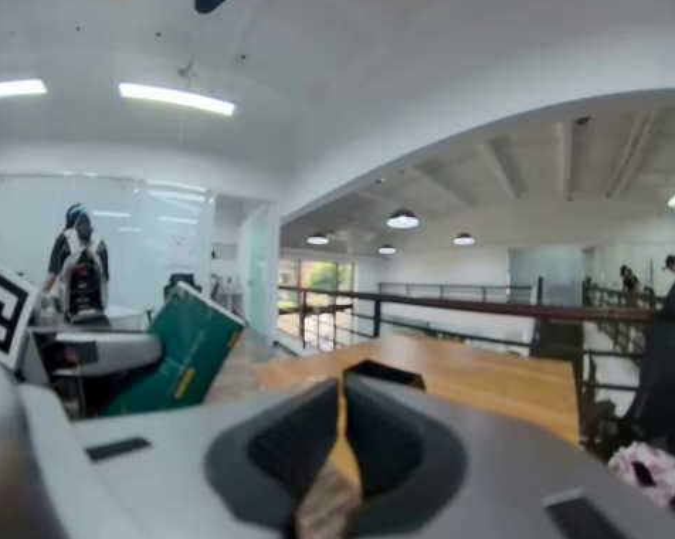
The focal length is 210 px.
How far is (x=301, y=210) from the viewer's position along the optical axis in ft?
10.126

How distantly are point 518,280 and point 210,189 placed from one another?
26.545ft

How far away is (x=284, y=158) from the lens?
3498mm

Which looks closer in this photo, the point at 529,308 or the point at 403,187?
the point at 529,308

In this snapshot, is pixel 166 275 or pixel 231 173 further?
pixel 231 173

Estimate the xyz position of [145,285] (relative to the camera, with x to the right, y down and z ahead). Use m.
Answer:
(-2.502, 0.203, 2.251)

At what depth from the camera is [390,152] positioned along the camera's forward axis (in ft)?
5.577

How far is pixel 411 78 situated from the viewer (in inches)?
59.27

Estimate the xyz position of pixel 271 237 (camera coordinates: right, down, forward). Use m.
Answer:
(-1.072, -0.521, 3.385)

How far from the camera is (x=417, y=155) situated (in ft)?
5.134

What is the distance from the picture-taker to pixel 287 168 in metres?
3.510

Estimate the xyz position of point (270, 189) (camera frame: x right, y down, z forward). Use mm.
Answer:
(-1108, -1318, 3328)

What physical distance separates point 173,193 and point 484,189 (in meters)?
6.825

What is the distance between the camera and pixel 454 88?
3.953ft

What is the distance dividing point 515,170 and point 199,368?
245.69 inches

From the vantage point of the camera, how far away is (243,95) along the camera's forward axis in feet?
8.061

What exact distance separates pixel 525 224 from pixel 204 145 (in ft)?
25.627

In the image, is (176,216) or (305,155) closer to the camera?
(176,216)

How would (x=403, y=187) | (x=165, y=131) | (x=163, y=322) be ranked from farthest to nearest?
(x=403, y=187) > (x=165, y=131) > (x=163, y=322)

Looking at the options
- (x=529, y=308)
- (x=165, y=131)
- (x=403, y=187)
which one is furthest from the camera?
(x=403, y=187)

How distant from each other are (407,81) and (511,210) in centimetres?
584.8

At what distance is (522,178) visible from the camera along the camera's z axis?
4125 millimetres

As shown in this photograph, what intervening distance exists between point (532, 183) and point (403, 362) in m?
6.510
